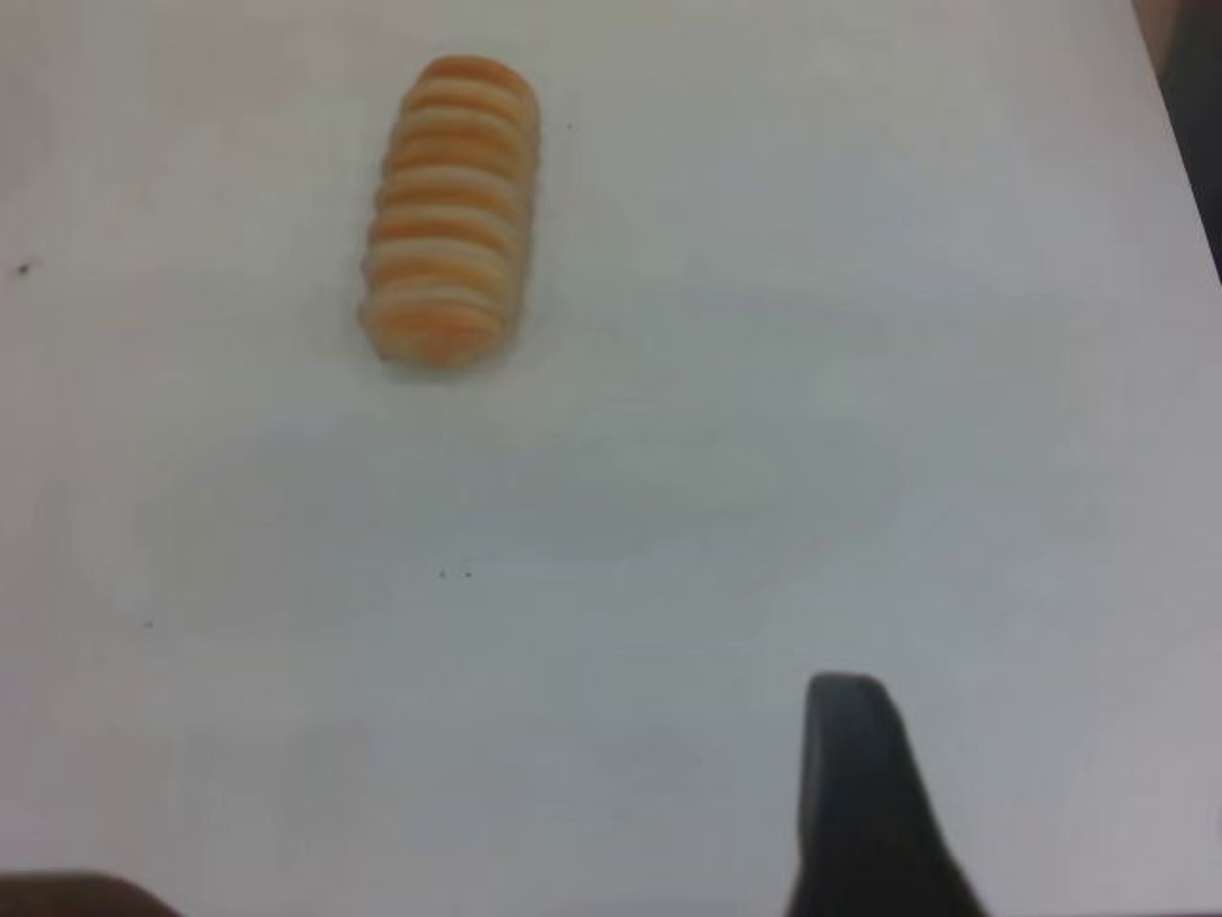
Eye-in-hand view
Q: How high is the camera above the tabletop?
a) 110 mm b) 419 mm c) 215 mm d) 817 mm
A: b
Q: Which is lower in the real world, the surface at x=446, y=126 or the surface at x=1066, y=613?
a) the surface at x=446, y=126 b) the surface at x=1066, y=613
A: b
